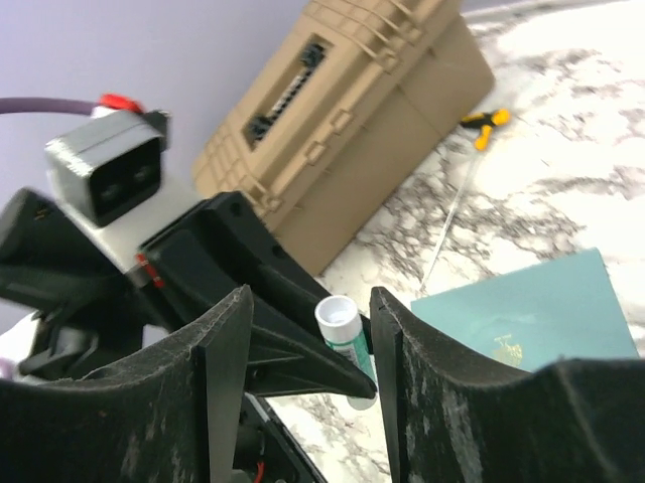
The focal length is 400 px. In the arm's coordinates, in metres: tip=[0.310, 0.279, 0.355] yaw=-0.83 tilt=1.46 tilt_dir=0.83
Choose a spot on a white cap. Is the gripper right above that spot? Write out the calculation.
White cap: at (343, 333)
Going straight down, the gripper lands at: (566, 406)
Offset right in the picture ≈ -0.015 m
Offset up in the picture ≈ -0.002 m
Picture right, in the arm's axes = (cos(yaw), sin(yaw)) = (cos(-0.83), sin(-0.83)) = (0.675, -0.738)
Picture up, in the arm's axes = (-sin(yaw), cos(yaw)) = (0.738, 0.675)
Move = offset right · picture right + offset up · picture up = -0.015 · (0.675, -0.738) + (-0.002) · (0.738, 0.675) = (-0.012, 0.010) m
New position = tip + move = (0.310, 0.279) + (-0.012, 0.010) = (0.298, 0.289) m
Length of the move = √((-0.012)² + 0.010²) = 0.016 m
Lined up (within 0.02 m)? 0.016 < 0.02, so yes
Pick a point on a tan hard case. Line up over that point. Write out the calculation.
Tan hard case: at (343, 132)
Going straight down, the gripper lands at: (566, 406)
Offset right in the picture ≈ -0.111 m
Offset up in the picture ≈ 0.309 m
Picture right, in the arm's axes = (cos(yaw), sin(yaw)) = (cos(-0.83), sin(-0.83)) = (0.675, -0.738)
Picture up, in the arm's axes = (-sin(yaw), cos(yaw)) = (0.738, 0.675)
Move = offset right · picture right + offset up · picture up = -0.111 · (0.675, -0.738) + 0.309 · (0.738, 0.675) = (0.153, 0.290) m
New position = tip + move = (0.310, 0.279) + (0.153, 0.290) = (0.463, 0.569) m
Length of the move = √(0.153² + 0.290²) = 0.328 m
Lined up before the move (within 0.02 m)? 0.328 ≥ 0.02, so no
